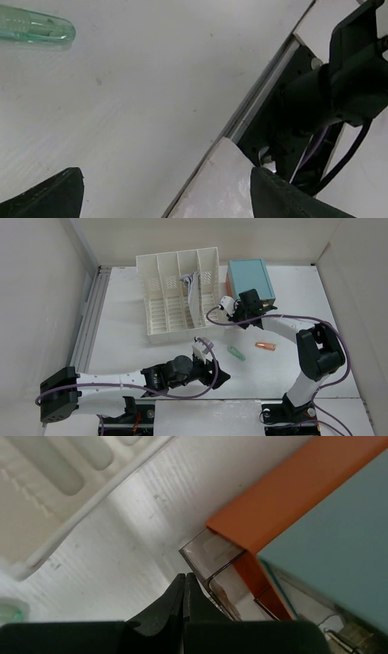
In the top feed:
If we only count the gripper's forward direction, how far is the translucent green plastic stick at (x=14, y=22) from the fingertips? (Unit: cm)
15.3 cm

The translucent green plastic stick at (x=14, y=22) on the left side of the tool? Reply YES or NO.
YES

